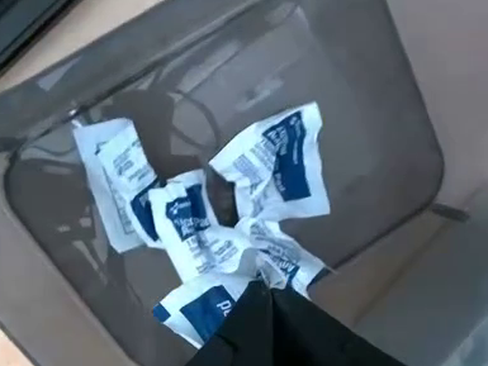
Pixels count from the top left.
The distance between the lens and the packet at x=268, y=161 is 16.7cm.
The real width of the packet at x=268, y=161 is roughly 4.2cm.
